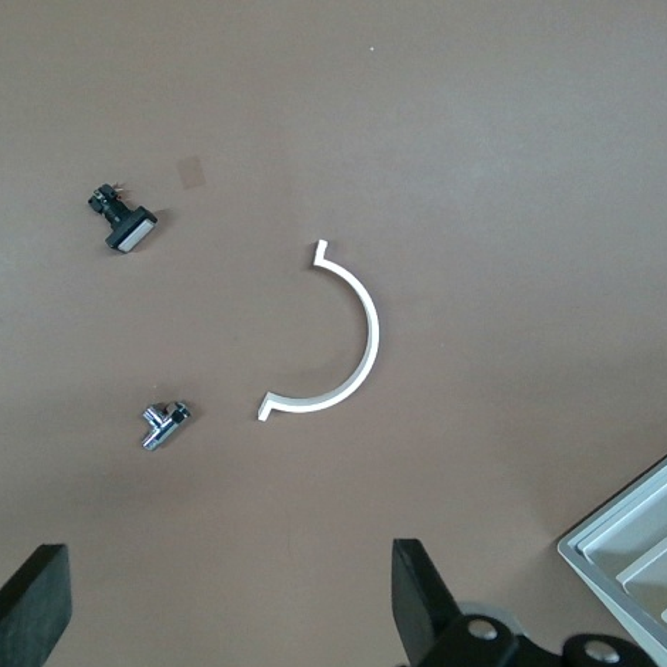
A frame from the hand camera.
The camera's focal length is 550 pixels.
[request] Along the approach axis only, how far from the fingertips to the white curved handle at (300, 405)? Use centimeters. Answer in a sentence.
[reply] The forward offset of the white curved handle at (300, 405) from the gripper's fingertips along the tool axis is 40.6 centimetres.
[request] I need to center on the white curved handle at (300, 405). Shift left or right? Answer in a sentence.
[reply] For alignment with the white curved handle at (300, 405), the direction of travel is right.
